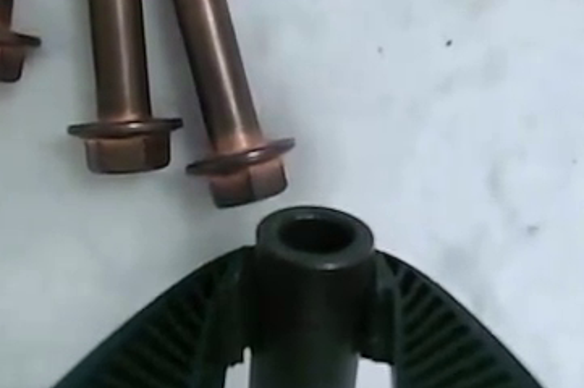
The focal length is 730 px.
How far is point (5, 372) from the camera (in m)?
0.155
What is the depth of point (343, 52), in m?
0.144
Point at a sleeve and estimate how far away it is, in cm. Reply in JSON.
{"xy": [308, 345], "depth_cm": 11.7}
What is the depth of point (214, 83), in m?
0.135
